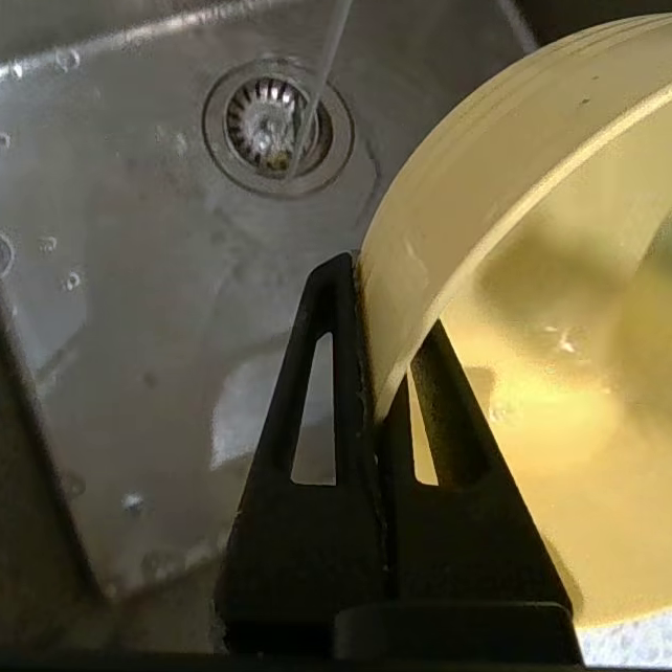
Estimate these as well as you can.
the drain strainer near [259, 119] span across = 11.8 cm
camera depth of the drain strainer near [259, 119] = 53.9 cm
